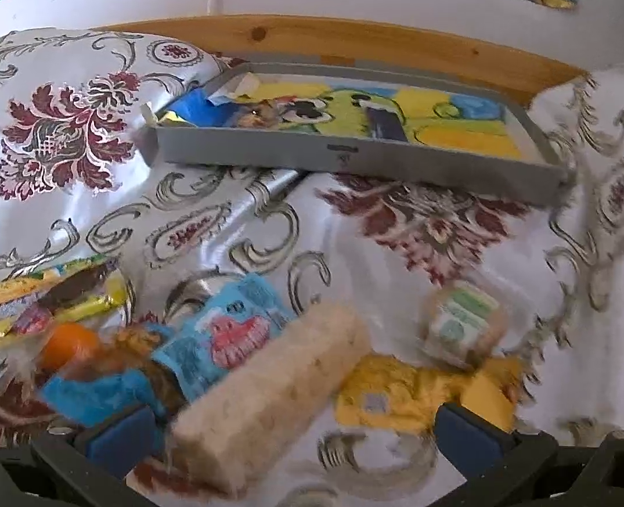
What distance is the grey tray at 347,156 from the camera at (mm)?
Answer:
339 mm
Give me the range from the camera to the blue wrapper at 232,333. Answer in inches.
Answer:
9.4 in
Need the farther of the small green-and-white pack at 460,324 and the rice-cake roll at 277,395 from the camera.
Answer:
the small green-and-white pack
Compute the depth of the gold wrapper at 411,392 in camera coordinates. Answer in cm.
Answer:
21.8 cm
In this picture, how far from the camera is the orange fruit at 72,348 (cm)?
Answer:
21.3 cm
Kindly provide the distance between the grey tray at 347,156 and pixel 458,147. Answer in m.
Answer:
0.146 m
